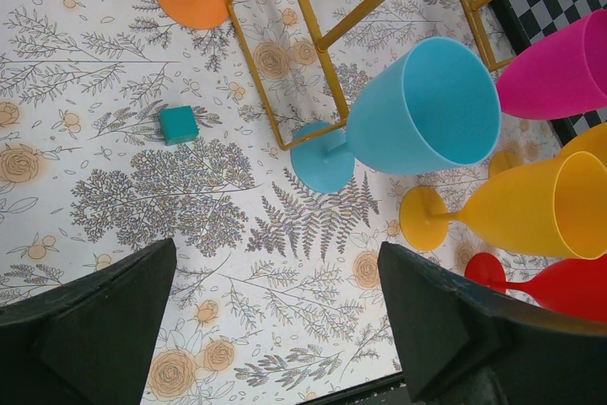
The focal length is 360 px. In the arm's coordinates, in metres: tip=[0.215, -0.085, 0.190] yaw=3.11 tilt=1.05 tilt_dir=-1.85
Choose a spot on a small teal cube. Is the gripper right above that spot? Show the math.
Small teal cube: at (176, 118)
Going straight down, the gripper lands at: (195, 252)
Error right in the picture ≈ -0.024 m
Error up in the picture ≈ 0.108 m
Picture right, in the arm's axes = (cos(yaw), sin(yaw)) = (cos(3.11), sin(3.11)) = (-1.000, 0.032)
Picture up, in the arm's axes = (-sin(yaw), cos(yaw)) = (-0.032, -1.000)
Move = error right · picture right + error up · picture up = -0.024 · (-1.000, 0.032) + 0.108 · (-0.032, -1.000) = (0.021, -0.109) m
Goal = tip + move = (0.215, -0.085) + (0.021, -0.109) = (0.236, -0.194) m
Distance to move = √(0.021² + (-0.109)²) = 0.111 m
Lined up (within 0.02 m)? 0.111 ≥ 0.02, so no
